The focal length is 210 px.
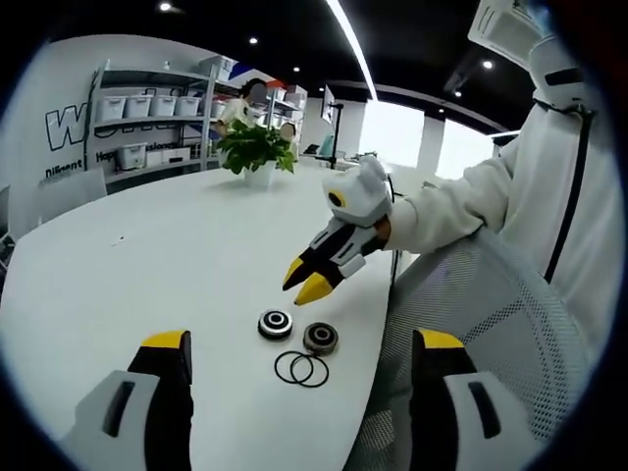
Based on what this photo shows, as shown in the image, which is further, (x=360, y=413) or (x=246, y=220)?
(x=246, y=220)

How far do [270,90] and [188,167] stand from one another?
79.21 inches

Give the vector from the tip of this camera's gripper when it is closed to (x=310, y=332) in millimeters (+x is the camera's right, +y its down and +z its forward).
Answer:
(-2, 55, 120)

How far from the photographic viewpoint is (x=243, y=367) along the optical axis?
0.193m

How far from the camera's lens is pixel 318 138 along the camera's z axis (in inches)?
205.00

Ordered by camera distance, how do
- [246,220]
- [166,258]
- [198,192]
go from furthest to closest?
[198,192] → [246,220] → [166,258]

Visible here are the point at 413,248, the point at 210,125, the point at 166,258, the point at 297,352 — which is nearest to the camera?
the point at 297,352

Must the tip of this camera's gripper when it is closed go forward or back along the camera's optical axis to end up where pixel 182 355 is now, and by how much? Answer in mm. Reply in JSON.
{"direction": "back", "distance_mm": 44}

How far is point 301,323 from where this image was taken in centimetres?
26.9

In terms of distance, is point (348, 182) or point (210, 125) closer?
point (348, 182)

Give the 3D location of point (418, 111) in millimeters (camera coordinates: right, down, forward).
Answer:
(2916, -3407, 4206)

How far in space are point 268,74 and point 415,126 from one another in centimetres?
389.1

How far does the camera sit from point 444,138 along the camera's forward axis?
421.4 centimetres

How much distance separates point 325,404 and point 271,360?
0.081 m

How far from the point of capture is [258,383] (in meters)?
0.179

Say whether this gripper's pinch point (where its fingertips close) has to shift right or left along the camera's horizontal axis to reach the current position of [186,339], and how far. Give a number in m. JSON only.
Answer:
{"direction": "left", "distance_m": 0.070}

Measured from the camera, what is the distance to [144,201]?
0.612 metres

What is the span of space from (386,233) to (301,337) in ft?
0.584

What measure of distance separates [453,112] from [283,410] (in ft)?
21.069

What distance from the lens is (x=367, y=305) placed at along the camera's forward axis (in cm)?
31.6

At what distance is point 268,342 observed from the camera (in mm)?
232

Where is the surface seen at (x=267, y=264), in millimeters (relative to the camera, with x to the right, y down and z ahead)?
(-79, 48, 386)

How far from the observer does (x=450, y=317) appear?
0.214 metres

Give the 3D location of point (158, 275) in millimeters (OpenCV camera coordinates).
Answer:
(-269, 65, 296)

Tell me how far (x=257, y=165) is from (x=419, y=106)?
5589 millimetres

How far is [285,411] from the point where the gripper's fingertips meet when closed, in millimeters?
122

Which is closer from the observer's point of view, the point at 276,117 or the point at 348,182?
the point at 348,182
